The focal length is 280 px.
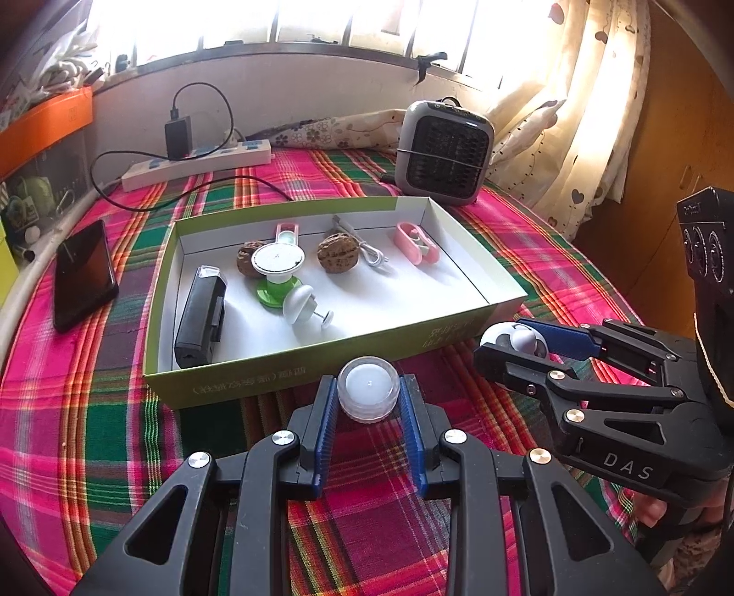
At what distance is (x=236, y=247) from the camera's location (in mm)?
217

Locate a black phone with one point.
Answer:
[83, 275]

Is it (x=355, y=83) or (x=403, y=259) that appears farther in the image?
(x=355, y=83)

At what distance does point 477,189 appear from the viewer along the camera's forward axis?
1.077ft

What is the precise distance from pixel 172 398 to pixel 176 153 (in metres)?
0.40

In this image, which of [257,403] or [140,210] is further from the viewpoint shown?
[140,210]

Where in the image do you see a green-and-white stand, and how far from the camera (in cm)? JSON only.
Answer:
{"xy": [275, 271], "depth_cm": 16.0}

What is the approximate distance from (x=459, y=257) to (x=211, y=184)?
323 mm

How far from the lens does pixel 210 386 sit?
116mm

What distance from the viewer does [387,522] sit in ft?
0.35

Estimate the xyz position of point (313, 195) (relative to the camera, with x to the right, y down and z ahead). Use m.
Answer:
(-0.063, -0.135, 0.307)

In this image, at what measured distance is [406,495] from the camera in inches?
4.56

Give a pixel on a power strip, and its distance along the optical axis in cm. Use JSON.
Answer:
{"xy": [197, 165], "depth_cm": 32.6}

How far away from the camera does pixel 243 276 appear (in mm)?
197

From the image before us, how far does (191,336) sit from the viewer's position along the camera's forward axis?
124 millimetres

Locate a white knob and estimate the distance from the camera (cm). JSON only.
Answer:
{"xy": [301, 305], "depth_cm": 15.8}

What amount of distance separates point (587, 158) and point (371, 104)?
671mm

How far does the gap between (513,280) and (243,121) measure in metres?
0.52

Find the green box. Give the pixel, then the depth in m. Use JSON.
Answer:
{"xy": [294, 374], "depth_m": 0.136}

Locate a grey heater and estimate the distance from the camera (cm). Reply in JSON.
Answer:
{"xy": [443, 151], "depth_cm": 29.5}

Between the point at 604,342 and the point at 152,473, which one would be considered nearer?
the point at 152,473

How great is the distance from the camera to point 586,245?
30.78 inches

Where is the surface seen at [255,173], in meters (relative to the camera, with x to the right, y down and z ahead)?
(-0.157, -0.194, 0.342)
